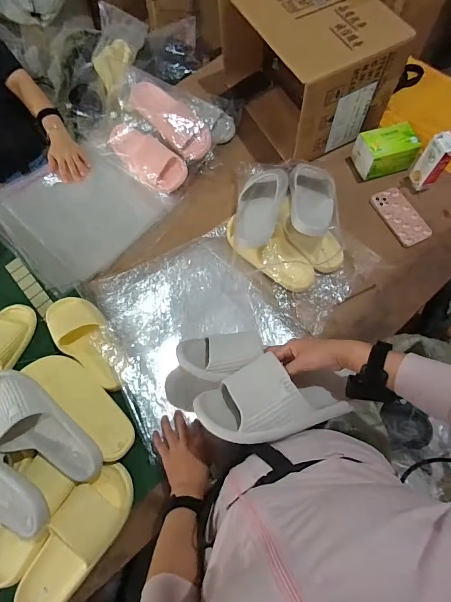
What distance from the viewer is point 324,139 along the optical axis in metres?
0.790

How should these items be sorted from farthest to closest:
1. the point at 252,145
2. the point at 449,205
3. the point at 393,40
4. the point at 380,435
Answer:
1. the point at 252,145
2. the point at 449,205
3. the point at 393,40
4. the point at 380,435

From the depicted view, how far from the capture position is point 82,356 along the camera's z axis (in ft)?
2.229

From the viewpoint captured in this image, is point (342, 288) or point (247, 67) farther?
point (247, 67)

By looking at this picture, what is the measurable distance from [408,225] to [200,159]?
20.85 inches

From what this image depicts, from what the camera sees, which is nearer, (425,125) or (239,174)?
(239,174)

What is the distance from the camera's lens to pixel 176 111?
820 mm

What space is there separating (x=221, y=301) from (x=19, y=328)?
1.448 ft

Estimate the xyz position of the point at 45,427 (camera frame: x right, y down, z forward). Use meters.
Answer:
(-0.317, 0.224, 0.586)

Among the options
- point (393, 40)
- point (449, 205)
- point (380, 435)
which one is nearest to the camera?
point (380, 435)

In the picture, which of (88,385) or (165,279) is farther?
(165,279)

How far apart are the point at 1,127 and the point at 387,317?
1219 mm

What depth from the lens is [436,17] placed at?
1446 mm

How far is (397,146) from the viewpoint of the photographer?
29.62 inches

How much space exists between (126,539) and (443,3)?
221.1 cm

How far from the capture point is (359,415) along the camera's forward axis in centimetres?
60.1

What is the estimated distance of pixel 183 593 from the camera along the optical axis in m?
0.354

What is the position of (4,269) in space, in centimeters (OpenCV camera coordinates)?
(-52.3, -7.3, 79.9)

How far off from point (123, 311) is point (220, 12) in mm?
784

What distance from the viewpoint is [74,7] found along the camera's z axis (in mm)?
1704

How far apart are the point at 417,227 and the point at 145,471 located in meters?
0.787

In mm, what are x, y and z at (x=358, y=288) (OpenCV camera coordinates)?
(302, -28, 726)

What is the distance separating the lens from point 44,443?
1.930 ft
